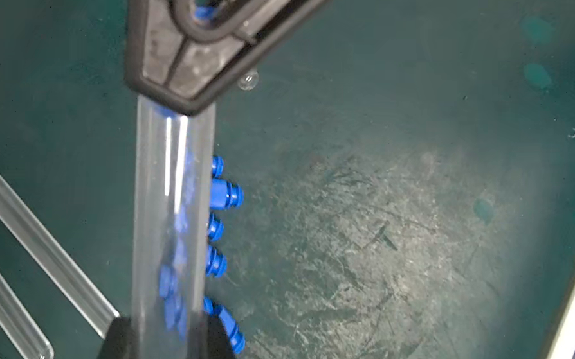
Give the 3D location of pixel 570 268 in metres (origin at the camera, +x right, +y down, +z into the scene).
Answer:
(0.146, 0.041, 0.298)

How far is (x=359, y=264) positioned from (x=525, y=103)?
0.443 ft

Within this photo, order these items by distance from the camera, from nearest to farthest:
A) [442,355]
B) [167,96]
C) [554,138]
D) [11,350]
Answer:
1. [167,96]
2. [11,350]
3. [442,355]
4. [554,138]

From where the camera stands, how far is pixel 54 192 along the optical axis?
223 mm

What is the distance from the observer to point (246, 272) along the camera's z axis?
0.249m

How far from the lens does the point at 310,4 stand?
6.5cm

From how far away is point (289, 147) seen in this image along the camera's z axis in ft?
0.855

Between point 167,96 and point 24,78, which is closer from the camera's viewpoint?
point 167,96

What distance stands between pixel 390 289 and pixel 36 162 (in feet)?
0.679

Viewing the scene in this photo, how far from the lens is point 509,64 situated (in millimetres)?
300

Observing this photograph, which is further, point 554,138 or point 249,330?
point 554,138

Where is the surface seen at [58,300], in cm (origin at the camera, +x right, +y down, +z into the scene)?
(-12.3, 6.3, 22.1)

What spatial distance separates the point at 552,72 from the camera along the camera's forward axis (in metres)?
0.306

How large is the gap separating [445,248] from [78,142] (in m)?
0.213

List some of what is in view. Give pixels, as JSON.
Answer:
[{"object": "clear tube", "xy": [174, 231]}]

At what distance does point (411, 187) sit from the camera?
27.8 cm

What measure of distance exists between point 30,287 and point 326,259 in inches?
6.41

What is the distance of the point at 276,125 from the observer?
260 mm
